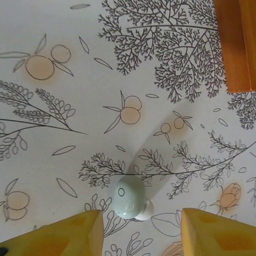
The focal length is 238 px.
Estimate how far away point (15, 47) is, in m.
0.10
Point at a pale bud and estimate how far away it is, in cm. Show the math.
Location: (129, 202)
Edges: (131, 218), (134, 176)
Size in the image = sqrt((134 - 131)**2 + (218 - 176)**2) = 42 px
Real size ~ 2.1 cm
Depth = focal length * real size / size in the image = 238 * 2.1 / 42 = 11.9 cm
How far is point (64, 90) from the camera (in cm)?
10.9
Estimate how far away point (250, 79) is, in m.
0.13
